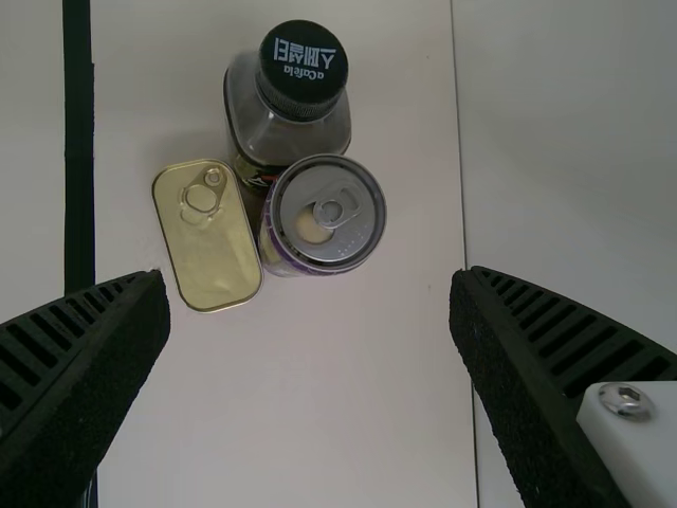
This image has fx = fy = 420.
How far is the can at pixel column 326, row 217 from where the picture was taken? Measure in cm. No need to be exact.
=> ~19 cm
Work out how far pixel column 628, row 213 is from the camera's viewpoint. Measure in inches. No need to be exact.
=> ~9 in
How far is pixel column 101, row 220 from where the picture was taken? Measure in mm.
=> ~303 mm
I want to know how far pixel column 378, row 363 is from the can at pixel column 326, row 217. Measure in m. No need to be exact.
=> ~0.19 m
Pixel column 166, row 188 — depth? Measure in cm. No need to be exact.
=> ~27 cm
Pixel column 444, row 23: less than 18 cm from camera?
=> No
